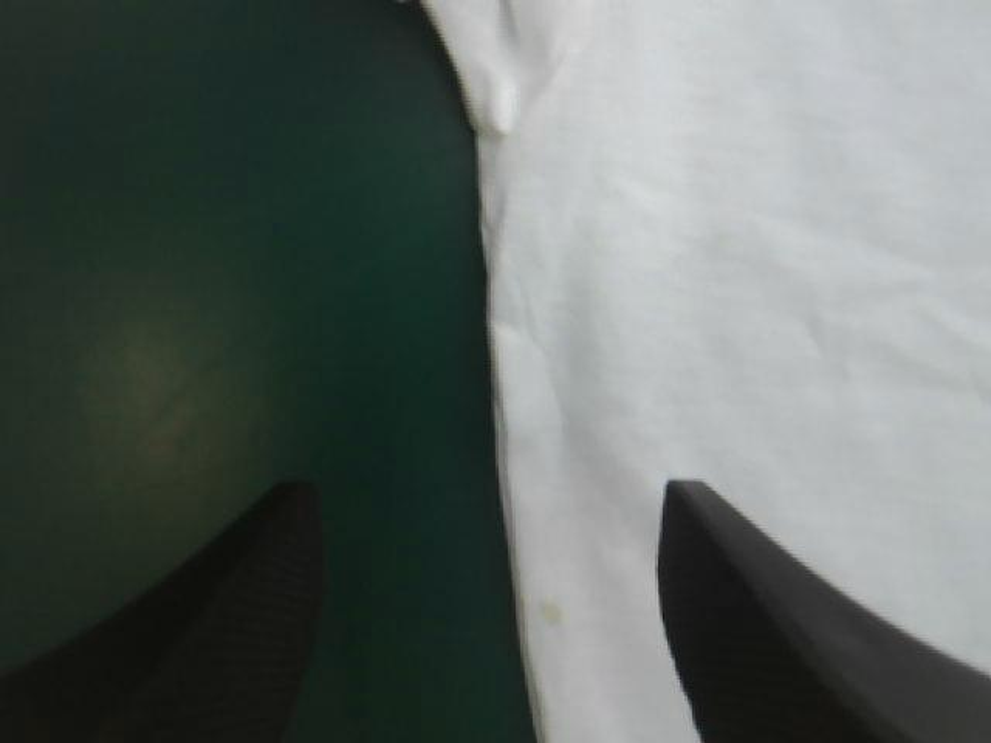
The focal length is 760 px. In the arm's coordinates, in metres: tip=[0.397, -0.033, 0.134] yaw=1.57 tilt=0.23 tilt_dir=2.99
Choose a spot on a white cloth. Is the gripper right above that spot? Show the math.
White cloth: at (737, 189)
Spot straight below the gripper: (489, 459)
Gap right in the image: about 0.049 m
Gap up in the image: about 0.054 m
Image right, in the arm's axes = (cos(yaw), sin(yaw)) = (cos(1.57), sin(1.57)) = (0.001, 1.000)
Image up, in the arm's axes = (-sin(yaw), cos(yaw)) = (-1.000, 0.001)
Move = gap right * image right + gap up * image up = 0.049 * (0.001, 1.000) + 0.054 * (-1.000, 0.001) = (-0.054, 0.049) m
Goal = tip + move = (0.397, -0.033) + (-0.054, 0.049) = (0.343, 0.016) m
Length of the move = sqrt((-0.054)^2 + 0.049^2) = 0.073 m
Lined up (within 0.02 m)? 0.073 >= 0.02, so no
